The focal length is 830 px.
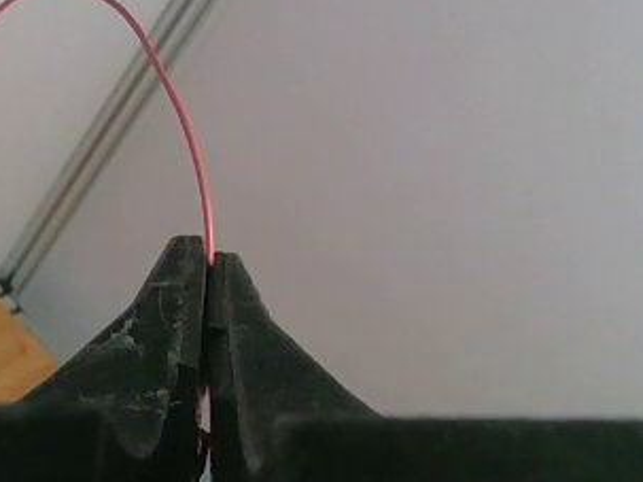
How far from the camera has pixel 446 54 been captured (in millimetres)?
842

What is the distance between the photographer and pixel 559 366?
2.867 ft

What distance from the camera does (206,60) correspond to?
0.925 meters

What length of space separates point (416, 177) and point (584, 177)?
16.0 centimetres

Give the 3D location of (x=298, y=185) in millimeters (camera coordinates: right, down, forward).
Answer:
(-27, -62, 922)

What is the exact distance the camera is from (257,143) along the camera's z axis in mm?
926

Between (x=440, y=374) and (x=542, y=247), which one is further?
(x=440, y=374)

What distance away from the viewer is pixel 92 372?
8.7 cm

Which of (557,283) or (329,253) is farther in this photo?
(329,253)

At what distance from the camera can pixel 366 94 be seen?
0.877 metres

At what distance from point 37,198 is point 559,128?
59.3cm

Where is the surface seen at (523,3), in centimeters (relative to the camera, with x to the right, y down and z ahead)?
(19.2, -22.9, 81.0)

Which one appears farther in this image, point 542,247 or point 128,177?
point 128,177

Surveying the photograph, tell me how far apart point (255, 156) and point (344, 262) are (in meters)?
0.153

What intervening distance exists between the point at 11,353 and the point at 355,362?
1.306ft

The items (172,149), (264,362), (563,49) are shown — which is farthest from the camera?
(172,149)

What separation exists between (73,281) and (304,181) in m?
0.346

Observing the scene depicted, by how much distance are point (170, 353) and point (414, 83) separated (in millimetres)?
792

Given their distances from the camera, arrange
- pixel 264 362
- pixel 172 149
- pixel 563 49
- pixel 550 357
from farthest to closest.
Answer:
pixel 172 149 > pixel 550 357 > pixel 563 49 > pixel 264 362

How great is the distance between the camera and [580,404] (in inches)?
34.44

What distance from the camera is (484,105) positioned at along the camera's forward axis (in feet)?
2.762

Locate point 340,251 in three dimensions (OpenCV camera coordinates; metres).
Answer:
(0.018, 0.010, 0.922)

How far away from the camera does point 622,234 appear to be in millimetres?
828
